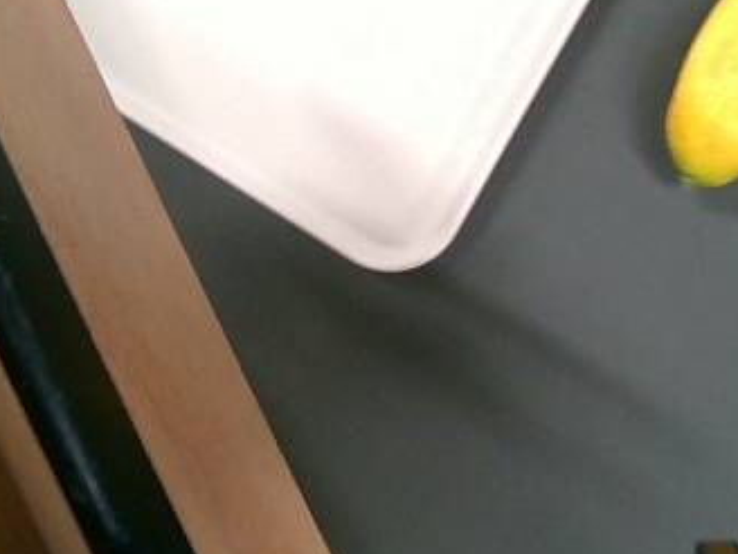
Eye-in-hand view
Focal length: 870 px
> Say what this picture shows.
The picture shows the rounded corner of a white tray-like object and part of a yellow, lemon-like item on a dark grey surface, with light brown, wood-like material along the left side.
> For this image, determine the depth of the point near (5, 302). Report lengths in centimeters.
11.5
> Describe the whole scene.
A white, tray-like object with a rounded corner and raised rim extends past the top of the view, casting soft shadows on a dark grey surface. A yellow item that looks like a lemon is partly visible at the upper right, and a small brownish thing just shows at the bottom right corner. On the left, a light brown, wood-like strip runs diagonally beside a glossy black band, with more brown material beyond it.
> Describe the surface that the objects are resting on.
The objects are on a plain, smooth, dark grey surface.
